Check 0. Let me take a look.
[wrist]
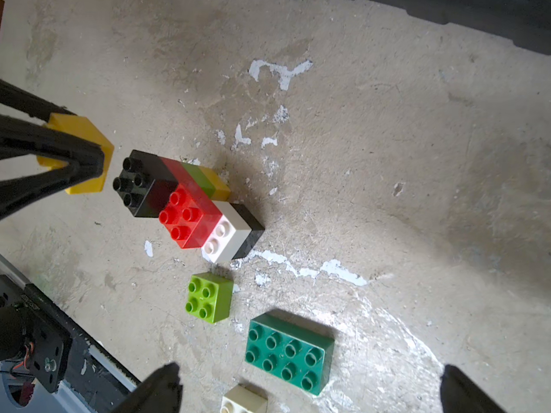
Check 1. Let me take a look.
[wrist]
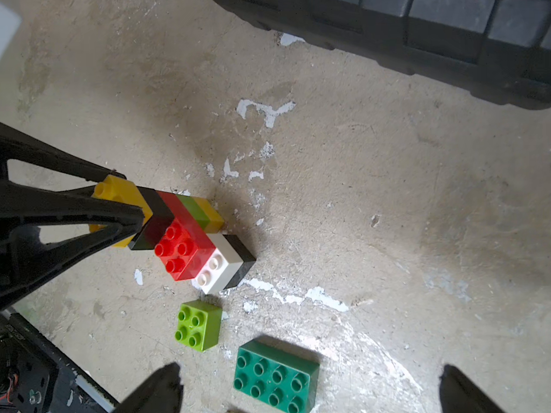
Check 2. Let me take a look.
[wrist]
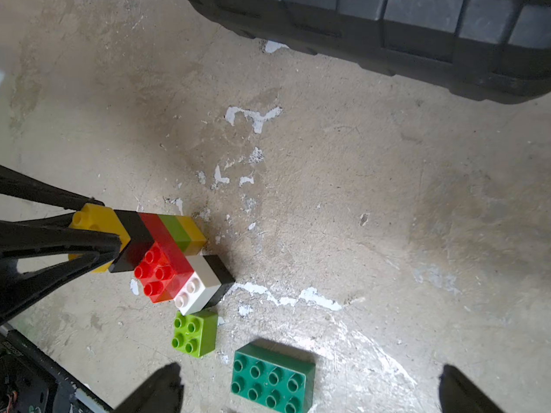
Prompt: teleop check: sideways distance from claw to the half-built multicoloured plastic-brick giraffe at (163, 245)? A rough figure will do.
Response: I'd say 4 inches to the left.

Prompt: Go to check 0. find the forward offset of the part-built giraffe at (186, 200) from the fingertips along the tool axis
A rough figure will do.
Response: 5 inches forward.

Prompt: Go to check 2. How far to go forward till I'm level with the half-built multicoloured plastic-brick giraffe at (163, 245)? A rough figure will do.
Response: The half-built multicoloured plastic-brick giraffe at (163, 245): 5 inches.

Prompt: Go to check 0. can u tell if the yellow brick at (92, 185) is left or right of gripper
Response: Should be left.

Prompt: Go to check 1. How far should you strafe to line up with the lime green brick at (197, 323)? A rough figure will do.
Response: 4 inches to the left or so.

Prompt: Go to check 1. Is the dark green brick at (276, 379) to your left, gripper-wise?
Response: yes

